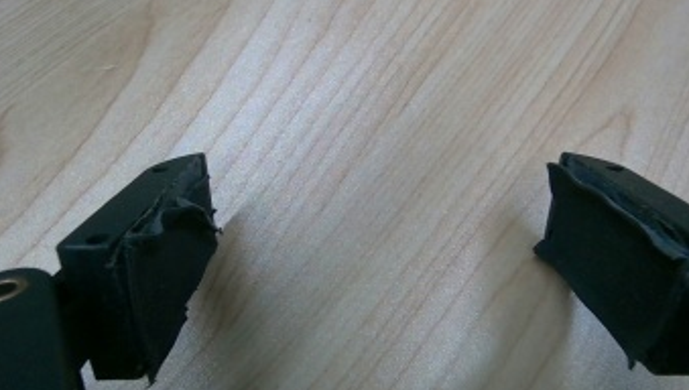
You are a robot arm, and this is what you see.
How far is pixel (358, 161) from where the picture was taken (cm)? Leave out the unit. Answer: 10.9
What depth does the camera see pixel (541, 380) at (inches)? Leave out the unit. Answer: 3.5
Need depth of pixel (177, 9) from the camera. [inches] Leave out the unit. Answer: 5.1
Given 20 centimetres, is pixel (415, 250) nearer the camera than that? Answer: yep
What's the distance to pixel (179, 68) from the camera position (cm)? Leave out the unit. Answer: 12.1
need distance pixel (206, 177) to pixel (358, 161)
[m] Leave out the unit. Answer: 0.037
